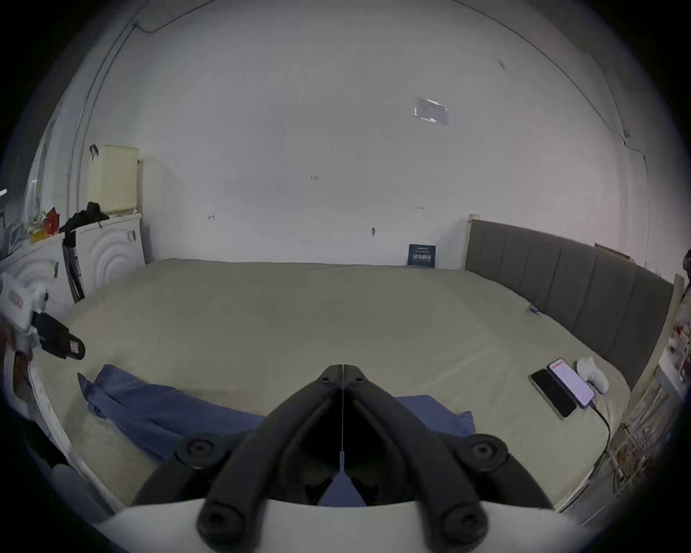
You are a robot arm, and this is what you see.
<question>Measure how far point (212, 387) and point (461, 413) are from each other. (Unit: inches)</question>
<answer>That's roughly 17.0in.</answer>
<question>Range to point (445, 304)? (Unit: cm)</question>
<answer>63.9cm from the camera.</answer>
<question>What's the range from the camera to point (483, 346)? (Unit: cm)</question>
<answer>41.7cm, roughly.</answer>
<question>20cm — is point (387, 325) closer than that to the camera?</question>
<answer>No.</answer>
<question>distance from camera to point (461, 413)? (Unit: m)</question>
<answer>Roughly 0.257m.</answer>
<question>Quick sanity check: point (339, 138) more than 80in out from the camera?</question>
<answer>No.</answer>
